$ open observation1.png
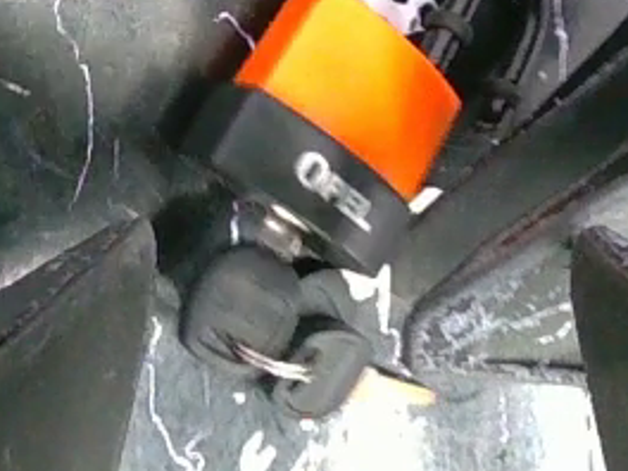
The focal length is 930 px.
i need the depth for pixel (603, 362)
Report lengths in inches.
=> 5.3
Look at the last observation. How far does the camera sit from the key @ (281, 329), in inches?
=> 7.0
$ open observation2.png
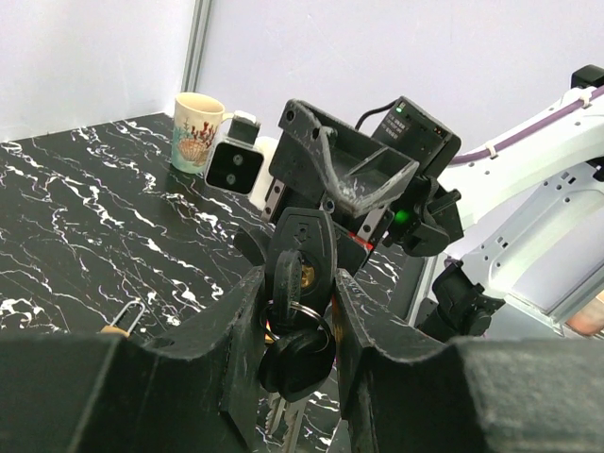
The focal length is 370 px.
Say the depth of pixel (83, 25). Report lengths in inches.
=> 25.3
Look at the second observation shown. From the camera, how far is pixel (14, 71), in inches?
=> 23.1
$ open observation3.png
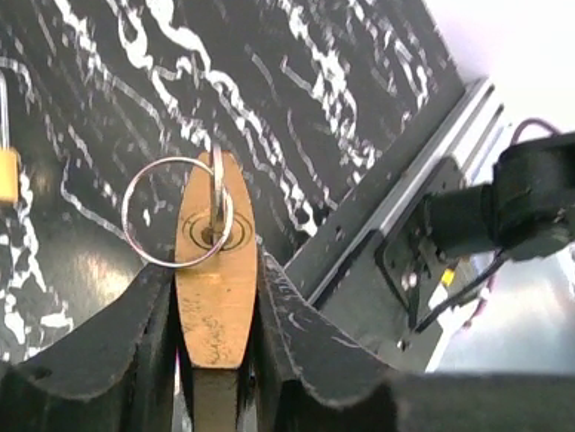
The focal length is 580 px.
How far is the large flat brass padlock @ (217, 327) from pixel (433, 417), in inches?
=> 3.2
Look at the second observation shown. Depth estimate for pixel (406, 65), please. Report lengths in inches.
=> 28.6
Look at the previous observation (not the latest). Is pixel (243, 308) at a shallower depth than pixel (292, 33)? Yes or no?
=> yes
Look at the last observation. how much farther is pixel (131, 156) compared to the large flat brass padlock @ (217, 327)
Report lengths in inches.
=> 8.8
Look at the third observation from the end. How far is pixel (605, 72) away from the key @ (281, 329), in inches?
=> 3.1
